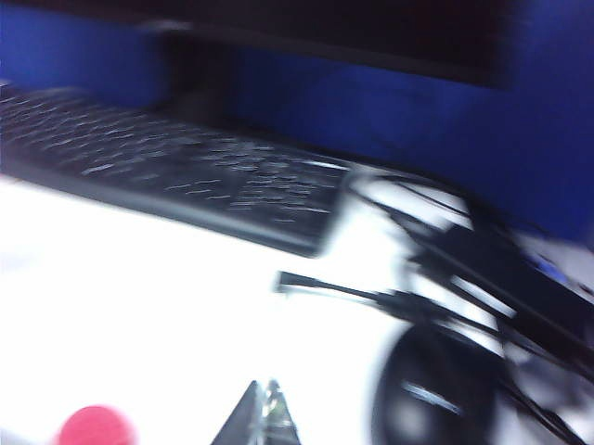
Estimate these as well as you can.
sensor-to-spot at pixel 553,89 distance (cm): 48.9
depth to the spot at pixel 288,192 (cm): 38.3
the black mouse at 436,398 depth (cm): 19.1
Distance (the black mouse at 436,398, the spot at pixel 494,120) (cm): 42.5
farther object (the spot at pixel 227,355 | the spot at pixel 522,330): spot at pixel 522,330
the spot at pixel 288,192 / the spot at pixel 138,49 distance (cm): 32.8
estimated depth of the spot at pixel 138,49 (cm): 55.3
the spot at pixel 541,256 depth (cm): 51.9
